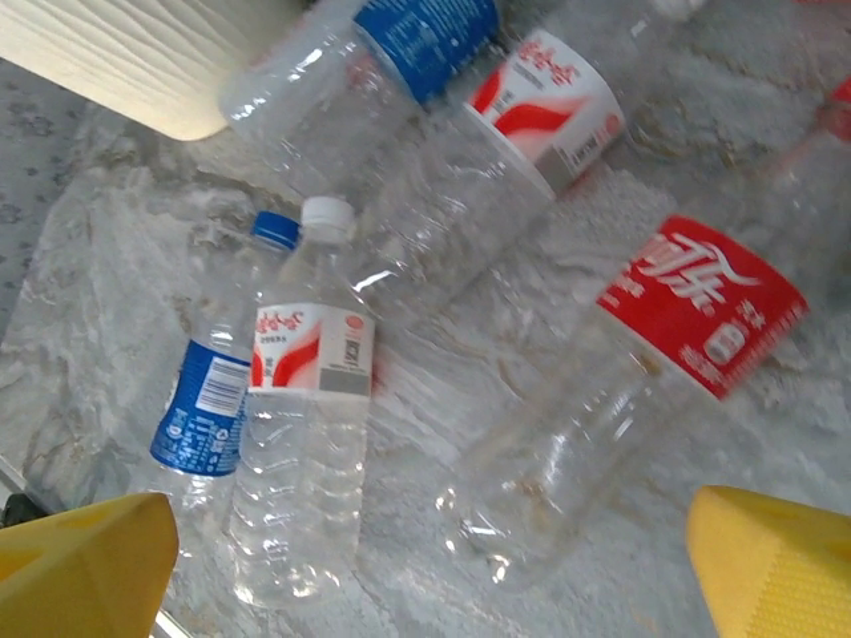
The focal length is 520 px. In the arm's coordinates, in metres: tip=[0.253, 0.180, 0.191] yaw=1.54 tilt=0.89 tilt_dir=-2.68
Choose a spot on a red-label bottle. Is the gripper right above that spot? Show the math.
Red-label bottle: at (625, 386)
Spot straight below the gripper: (626, 495)
Gap right in the image ≈ 0.006 m
Gap up in the image ≈ 0.049 m
Image right, in the arm's axes = (cos(yaw), sin(yaw)) = (cos(1.54), sin(1.54)) = (0.031, 1.000)
Image up, in the arm's axes = (-sin(yaw), cos(yaw)) = (-1.000, 0.031)
Move = gap right × image right + gap up × image up = 0.006 × (0.031, 1.000) + 0.049 × (-1.000, 0.031) = (-0.049, 0.008) m
Goal = tip + move = (0.253, 0.180) + (-0.049, 0.008) = (0.204, 0.188) m
Distance to move = √((-0.049)² + 0.008²) = 0.050 m
Lined up (within 0.02 m)? 0.050 ≥ 0.02, so no
